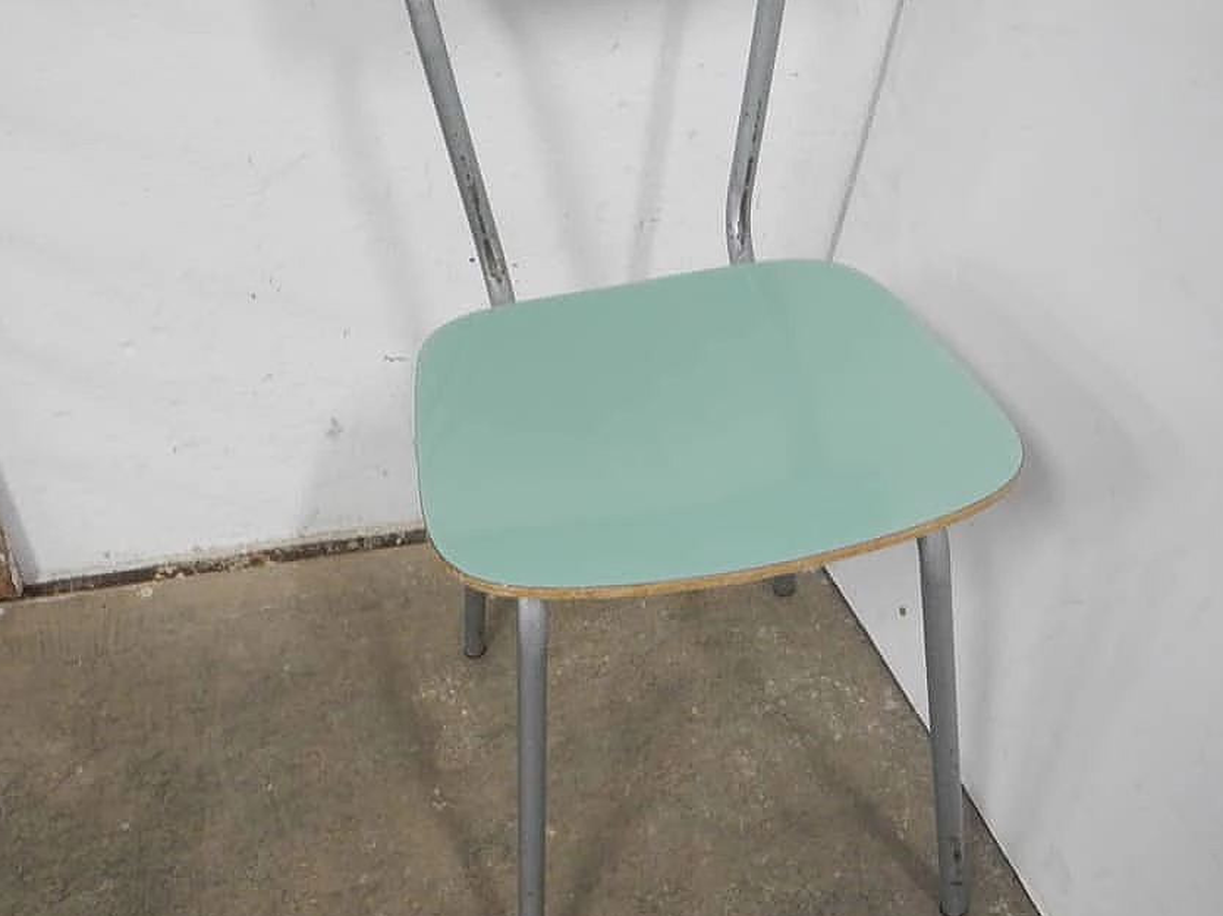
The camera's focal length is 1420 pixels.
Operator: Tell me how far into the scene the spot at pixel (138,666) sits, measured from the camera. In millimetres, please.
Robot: 1454 mm.
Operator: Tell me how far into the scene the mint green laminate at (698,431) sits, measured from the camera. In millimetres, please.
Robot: 955 mm.
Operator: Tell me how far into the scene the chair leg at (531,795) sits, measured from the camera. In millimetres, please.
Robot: 1010 mm.
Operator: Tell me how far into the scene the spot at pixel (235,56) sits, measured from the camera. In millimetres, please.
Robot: 1190 mm.
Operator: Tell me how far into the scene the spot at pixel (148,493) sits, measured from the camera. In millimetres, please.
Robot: 1476 mm.
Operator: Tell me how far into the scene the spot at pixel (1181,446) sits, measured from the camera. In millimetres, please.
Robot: 949 mm.
